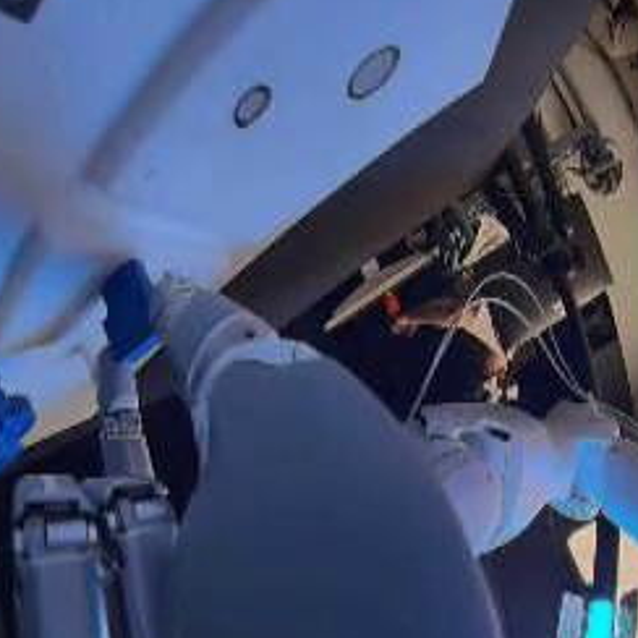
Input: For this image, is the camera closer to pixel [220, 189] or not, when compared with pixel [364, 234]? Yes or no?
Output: yes
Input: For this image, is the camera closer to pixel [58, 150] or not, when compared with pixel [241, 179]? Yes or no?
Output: yes
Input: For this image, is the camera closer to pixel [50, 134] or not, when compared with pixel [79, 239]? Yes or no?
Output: yes
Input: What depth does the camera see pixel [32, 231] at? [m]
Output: 0.076m
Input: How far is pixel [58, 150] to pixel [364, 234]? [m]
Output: 0.371m
